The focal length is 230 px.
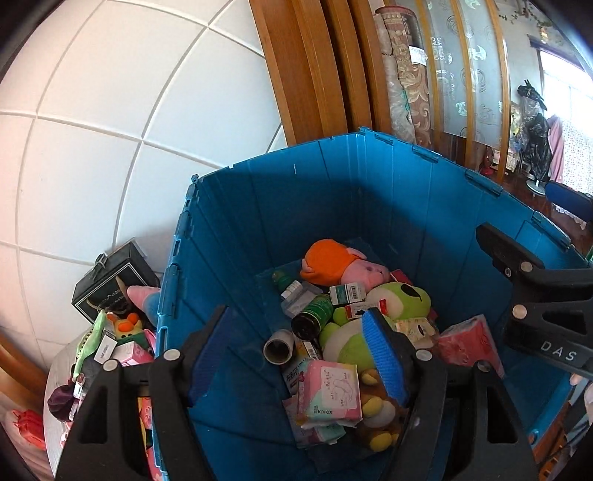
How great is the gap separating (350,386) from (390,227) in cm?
34.3

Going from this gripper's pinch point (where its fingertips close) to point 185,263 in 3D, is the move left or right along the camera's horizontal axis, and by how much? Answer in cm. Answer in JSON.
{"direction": "left", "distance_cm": 11.6}

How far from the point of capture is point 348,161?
0.496 metres

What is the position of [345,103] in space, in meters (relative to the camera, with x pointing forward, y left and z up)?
(0.691, -0.183, 0.531)

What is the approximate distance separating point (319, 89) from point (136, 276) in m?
0.795

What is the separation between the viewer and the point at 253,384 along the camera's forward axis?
0.800ft

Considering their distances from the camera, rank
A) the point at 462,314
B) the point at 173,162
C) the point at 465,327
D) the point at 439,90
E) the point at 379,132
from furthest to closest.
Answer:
the point at 439,90 > the point at 173,162 > the point at 379,132 > the point at 462,314 > the point at 465,327

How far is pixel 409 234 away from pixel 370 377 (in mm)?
277

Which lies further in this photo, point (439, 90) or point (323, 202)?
point (439, 90)

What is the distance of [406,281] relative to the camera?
433mm

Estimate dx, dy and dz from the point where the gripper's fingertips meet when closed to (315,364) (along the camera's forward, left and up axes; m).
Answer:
(0.117, -0.024, -0.102)

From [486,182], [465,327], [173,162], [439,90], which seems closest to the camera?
[486,182]

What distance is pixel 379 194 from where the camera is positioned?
1.530ft

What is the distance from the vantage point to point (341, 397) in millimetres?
219

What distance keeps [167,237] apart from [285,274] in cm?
42.2

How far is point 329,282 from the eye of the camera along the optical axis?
485 mm

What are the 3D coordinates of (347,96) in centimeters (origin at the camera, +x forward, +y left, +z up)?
(66.8, -18.7, 55.0)

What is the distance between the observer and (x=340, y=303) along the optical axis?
0.410 metres

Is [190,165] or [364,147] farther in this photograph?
[190,165]

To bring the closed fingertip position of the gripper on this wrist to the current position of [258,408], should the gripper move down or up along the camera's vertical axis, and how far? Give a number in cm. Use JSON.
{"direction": "down", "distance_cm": 15.0}

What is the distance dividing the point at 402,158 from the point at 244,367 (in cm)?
41.5

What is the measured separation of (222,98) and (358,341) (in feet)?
2.384

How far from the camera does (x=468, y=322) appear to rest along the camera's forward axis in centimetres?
26.0

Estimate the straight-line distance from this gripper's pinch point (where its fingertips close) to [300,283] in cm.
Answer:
38.8

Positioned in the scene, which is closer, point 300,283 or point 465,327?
point 465,327

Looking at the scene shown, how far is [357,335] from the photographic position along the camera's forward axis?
0.310 metres

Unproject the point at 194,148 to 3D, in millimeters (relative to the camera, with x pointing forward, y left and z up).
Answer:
(598, 306, 308)
